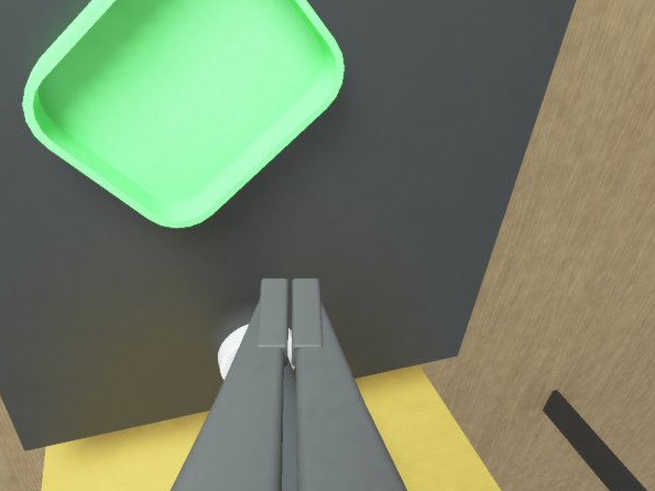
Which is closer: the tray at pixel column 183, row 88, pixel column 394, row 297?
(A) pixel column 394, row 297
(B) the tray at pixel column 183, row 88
(B)
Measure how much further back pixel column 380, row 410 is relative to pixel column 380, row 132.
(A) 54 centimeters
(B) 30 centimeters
(B)
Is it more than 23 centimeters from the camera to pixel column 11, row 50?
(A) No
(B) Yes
(B)
